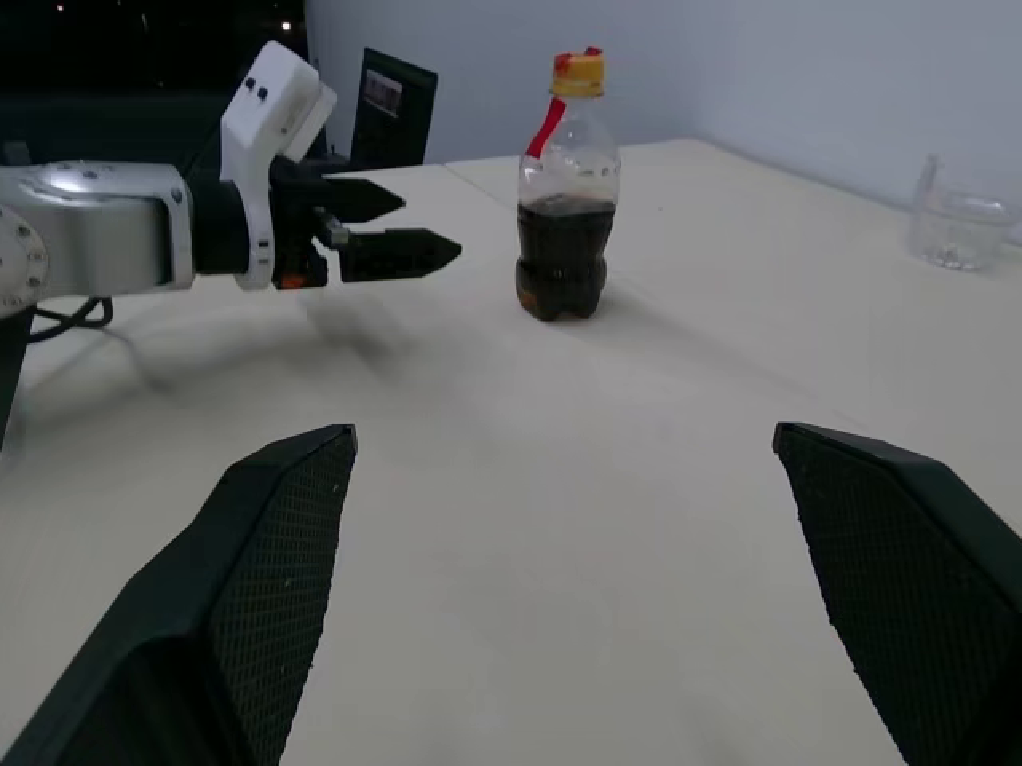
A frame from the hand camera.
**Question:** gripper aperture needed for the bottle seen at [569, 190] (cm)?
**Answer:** 6.1 centimetres

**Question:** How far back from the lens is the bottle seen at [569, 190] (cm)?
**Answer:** 37.5 centimetres

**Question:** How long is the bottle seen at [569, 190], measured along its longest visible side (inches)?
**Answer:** 6.1 inches

